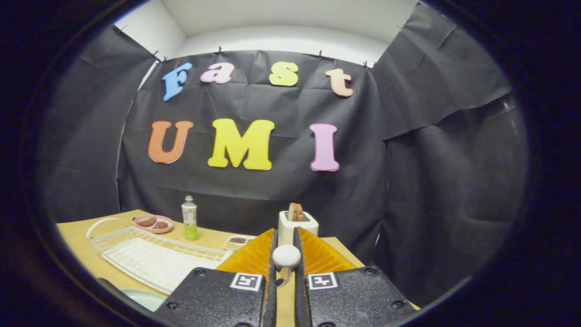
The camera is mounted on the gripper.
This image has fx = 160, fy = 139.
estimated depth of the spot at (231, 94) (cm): 89.7
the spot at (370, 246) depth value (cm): 83.4
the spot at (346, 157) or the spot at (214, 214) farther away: spot at (346, 157)
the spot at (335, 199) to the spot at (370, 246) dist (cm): 46.8
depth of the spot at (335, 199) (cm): 88.5
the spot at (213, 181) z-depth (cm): 82.5
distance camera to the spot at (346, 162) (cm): 91.7
